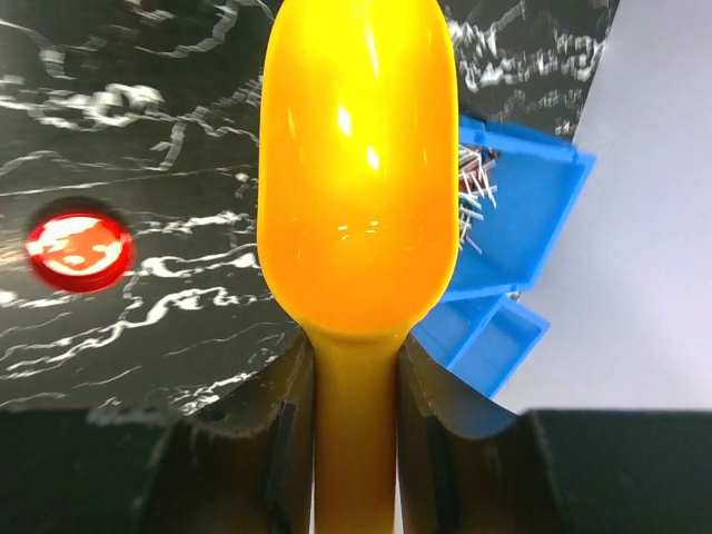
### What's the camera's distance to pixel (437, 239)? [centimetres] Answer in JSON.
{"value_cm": 11.8}

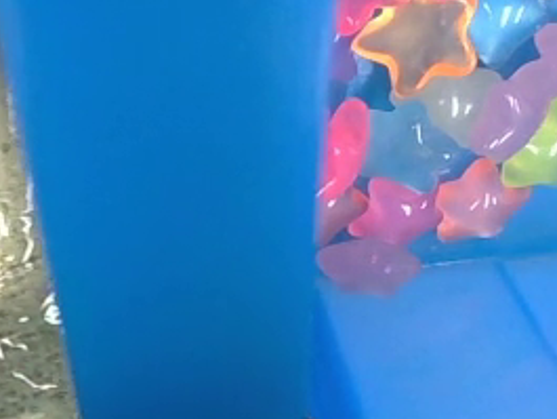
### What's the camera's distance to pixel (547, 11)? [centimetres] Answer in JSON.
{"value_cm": 16.7}

